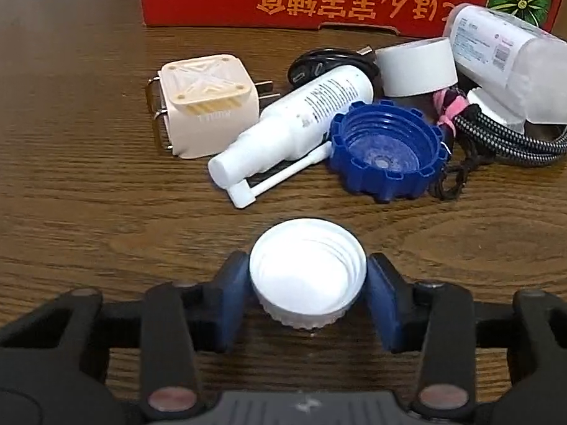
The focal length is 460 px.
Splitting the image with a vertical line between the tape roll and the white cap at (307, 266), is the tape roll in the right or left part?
right
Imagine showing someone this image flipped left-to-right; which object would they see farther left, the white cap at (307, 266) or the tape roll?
the tape roll
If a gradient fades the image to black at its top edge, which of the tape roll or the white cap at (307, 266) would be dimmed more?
the tape roll
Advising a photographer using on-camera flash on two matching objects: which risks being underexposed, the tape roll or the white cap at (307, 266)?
the tape roll
